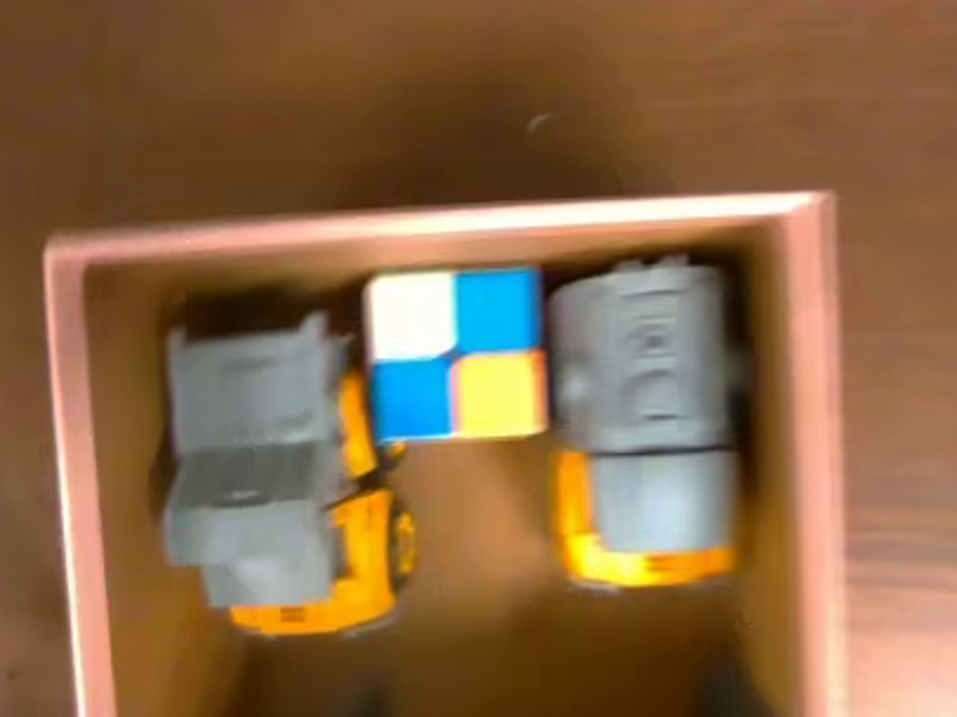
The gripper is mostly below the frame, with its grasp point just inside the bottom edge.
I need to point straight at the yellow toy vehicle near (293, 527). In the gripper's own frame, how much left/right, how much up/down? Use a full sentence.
Aligning the claw with the yellow toy vehicle near (293, 527) in the end effector's frame takes 64 mm to the left and 44 mm down.
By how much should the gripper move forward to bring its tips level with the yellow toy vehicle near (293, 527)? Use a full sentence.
The approach-axis offset between the TCP and the yellow toy vehicle near (293, 527) is 110 mm.
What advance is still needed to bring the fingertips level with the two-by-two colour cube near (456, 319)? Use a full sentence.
For the fingertips to be even with the two-by-two colour cube near (456, 319), the arm must advance 153 mm.
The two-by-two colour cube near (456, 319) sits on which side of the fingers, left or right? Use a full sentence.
Relative to the end effector, the two-by-two colour cube near (456, 319) falls on the left.
